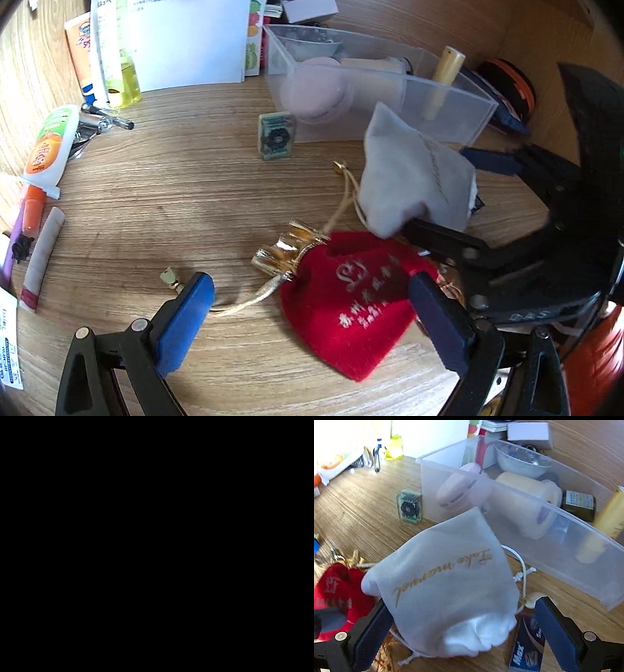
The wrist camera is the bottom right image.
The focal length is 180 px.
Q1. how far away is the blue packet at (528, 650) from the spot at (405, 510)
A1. Roughly 0.182 m.

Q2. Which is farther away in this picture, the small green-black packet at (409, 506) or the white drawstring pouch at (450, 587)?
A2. the small green-black packet

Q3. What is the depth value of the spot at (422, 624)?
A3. Roughly 0.086 m.

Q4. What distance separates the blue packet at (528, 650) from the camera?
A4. Maybe 0.114 m.

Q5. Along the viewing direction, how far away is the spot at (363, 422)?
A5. About 0.273 m.

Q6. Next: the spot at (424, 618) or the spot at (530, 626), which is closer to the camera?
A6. The spot at (424, 618) is closest.

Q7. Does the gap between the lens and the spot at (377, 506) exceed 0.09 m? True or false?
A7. True.

